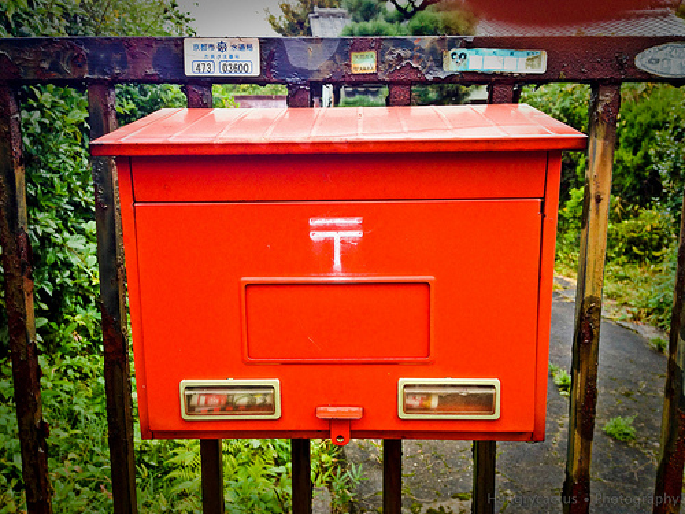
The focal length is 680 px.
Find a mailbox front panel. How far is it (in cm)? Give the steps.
Position in the image: (340, 306)
Opposite edges: (143, 306), (534, 306)
Span in pixels = 534 - 143 = 391 px
Physical span ≈ 33.9 cm
Depth = focal length × physical span / span in pixels = 680 × 33.9 / 391 = 59.0 cm
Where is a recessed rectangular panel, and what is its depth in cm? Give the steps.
Position in the image: (337, 321)
Opposite edges: (245, 321), (429, 321)
Span in pixels = 429 - 245 = 184 px
Physical span ≈ 15.9 cm
Depth = focal length × physical span / span in pixels = 680 × 15.9 / 184 = 58.8 cm
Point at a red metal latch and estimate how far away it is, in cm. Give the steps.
Position in the image: (340, 421)
Opposite edges: (339, 407), (341, 446)
Span in pixels = √((341 - 339)² + (446 - 407)²) = 39 px
Physical span ≈ 3.4 cm
Depth = focal length × physical span / span in pixels = 680 × 3.4 / 39 = 59.3 cm
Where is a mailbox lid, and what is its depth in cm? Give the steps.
Position in the image: (337, 129)
Opposite edges: (91, 145), (580, 133)
Span in pixels = √((580 - 91)² + (145 - 133)²) = 489 px
Physical span ≈ 41.1 cm
Depth = focal length × physical span / span in pixels = 680 × 41.1 / 489 = 57.2 cm
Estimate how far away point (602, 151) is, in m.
0.635
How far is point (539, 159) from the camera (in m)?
0.567
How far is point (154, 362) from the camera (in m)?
0.607
